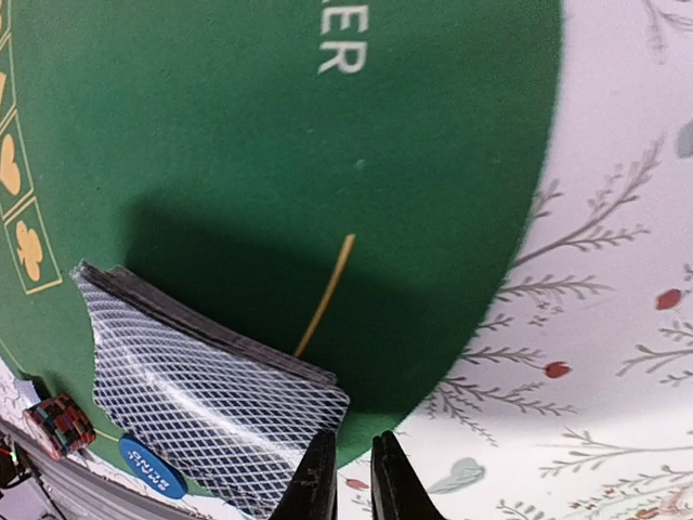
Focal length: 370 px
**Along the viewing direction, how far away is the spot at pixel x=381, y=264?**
0.088 metres

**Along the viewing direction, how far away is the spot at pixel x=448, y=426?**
0.100 metres

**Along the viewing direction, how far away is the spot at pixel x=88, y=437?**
0.178 metres

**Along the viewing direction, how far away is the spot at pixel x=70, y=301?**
0.139 metres

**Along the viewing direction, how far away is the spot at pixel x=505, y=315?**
0.085 metres

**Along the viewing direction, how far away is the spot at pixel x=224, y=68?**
0.083 metres

